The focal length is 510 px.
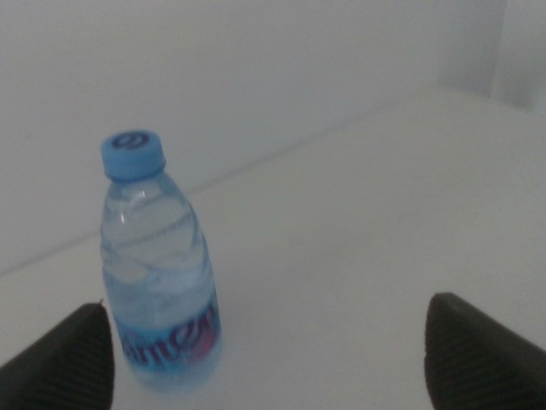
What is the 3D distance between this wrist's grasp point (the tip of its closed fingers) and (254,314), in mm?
269

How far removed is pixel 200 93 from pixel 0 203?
205 mm

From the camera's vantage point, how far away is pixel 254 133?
56.7 centimetres

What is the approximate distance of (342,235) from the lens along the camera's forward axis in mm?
457

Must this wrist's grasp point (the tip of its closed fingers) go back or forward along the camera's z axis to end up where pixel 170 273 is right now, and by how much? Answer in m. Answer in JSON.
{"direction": "forward", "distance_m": 0.173}

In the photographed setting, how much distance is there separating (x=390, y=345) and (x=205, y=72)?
0.30 metres

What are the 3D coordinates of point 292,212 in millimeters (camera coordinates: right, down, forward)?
(19, 7, 489)

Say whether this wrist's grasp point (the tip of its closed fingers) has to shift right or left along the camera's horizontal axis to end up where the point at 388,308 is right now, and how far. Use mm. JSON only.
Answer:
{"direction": "right", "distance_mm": 85}

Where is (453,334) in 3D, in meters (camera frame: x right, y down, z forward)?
(0.036, 0.026, 0.104)

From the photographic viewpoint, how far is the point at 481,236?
44.5 cm

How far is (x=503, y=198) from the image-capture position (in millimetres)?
489

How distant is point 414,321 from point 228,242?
0.17 meters

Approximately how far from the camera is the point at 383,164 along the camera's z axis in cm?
55.3

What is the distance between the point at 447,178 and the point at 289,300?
232 mm

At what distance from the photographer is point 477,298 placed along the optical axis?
0.38 meters

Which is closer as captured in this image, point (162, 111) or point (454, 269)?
point (454, 269)

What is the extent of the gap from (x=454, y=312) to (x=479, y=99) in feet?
2.08

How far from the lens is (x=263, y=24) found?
0.51m

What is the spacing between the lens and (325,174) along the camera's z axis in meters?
0.54

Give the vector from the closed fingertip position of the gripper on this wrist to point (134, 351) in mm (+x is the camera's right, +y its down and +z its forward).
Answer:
(-86, 62, 200)

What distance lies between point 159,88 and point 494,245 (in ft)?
1.06

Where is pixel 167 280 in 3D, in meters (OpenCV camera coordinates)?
(-0.060, 0.043, 0.293)

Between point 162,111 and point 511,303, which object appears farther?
point 162,111

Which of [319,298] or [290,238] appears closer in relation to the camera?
[319,298]

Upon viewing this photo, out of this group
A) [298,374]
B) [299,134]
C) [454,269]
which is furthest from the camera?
[299,134]

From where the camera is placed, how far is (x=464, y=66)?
76.5 cm

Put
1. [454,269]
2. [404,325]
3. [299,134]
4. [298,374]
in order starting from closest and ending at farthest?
[298,374], [404,325], [454,269], [299,134]
